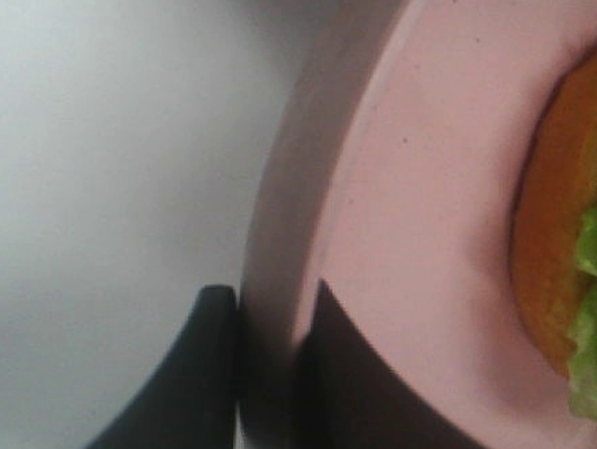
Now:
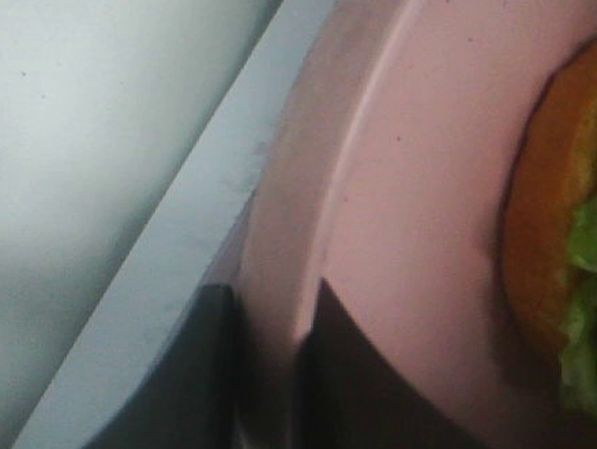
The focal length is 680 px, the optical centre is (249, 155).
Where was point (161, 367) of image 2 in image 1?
on the gripper
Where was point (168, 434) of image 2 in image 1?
on the gripper
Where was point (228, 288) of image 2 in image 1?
on the gripper
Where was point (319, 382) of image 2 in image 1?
on the gripper
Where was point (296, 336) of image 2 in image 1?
moved
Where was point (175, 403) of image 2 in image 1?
on the gripper
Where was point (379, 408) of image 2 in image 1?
on the gripper
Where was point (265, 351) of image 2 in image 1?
on the gripper
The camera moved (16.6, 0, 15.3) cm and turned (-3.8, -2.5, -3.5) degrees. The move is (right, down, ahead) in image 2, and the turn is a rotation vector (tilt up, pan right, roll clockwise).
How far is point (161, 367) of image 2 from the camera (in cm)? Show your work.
Match in image 1: it moves with the camera, so can't triangulate
Estimated depth: about 8.7 cm
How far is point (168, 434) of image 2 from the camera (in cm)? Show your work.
Match in image 1: it moves with the camera, so can't triangulate
Estimated depth: about 7.2 cm
